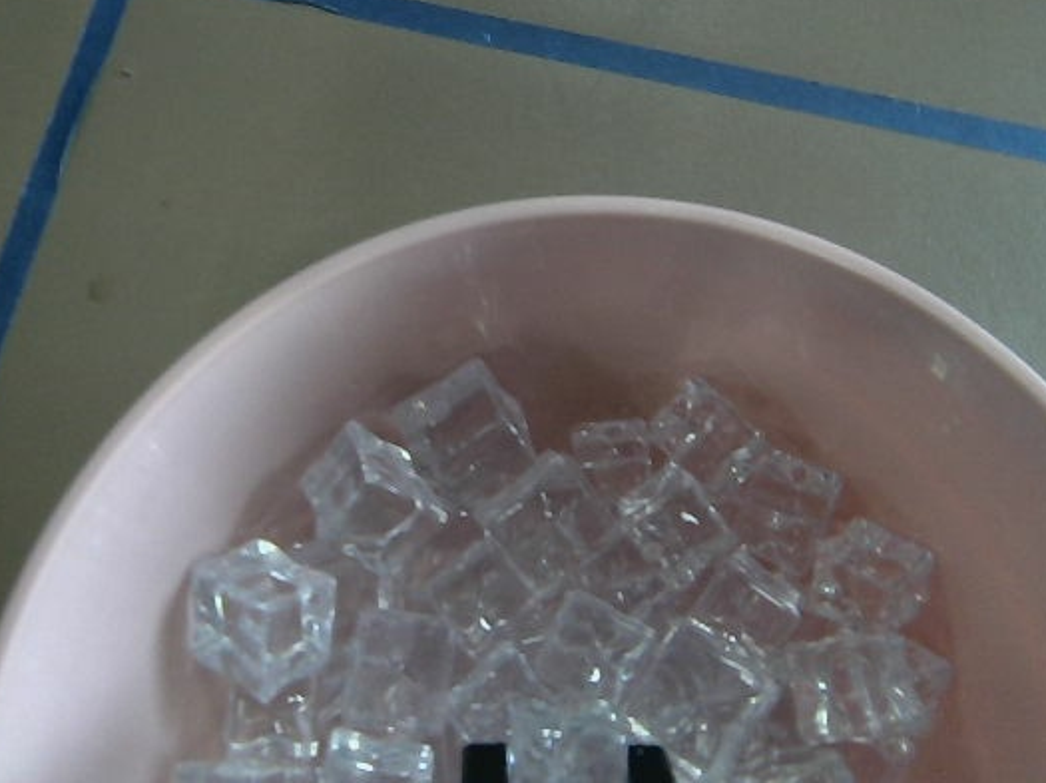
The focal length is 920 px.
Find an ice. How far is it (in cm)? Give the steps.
Pixel: (260, 628)
Edge pixels: (191, 579), (326, 656)
Span in the image = √((326 − 191)² + (656 − 579)²) = 155 px
True span ≈ 3.3 cm
Depth = focal length × true span / span in the image = 920 × 3.3 / 155 = 19.6 cm
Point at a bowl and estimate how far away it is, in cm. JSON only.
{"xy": [592, 303], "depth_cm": 18.7}
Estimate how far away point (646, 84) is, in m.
0.271
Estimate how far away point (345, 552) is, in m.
0.202
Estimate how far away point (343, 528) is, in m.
0.203
